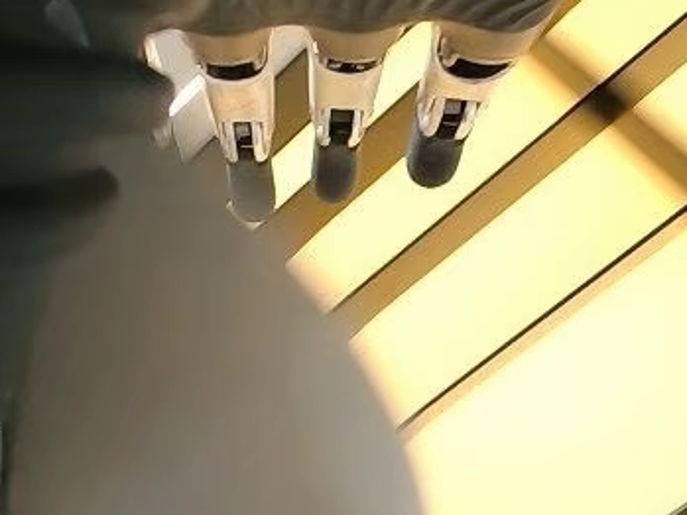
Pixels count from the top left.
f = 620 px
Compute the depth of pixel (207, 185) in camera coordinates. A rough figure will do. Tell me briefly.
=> It's 9 cm away.
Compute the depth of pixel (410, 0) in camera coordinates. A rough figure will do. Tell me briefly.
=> It's 9 cm away.
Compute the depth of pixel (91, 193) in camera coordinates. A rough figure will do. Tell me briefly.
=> It's 7 cm away.
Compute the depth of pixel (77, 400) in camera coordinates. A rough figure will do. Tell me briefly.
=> It's 9 cm away.
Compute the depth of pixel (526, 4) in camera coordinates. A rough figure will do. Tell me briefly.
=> It's 10 cm away.
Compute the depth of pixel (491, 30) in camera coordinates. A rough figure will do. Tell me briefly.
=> It's 11 cm away.
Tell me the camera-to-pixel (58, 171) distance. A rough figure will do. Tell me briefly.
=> 6 cm, roughly.
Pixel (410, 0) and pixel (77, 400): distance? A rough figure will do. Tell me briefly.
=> About 7 cm apart.
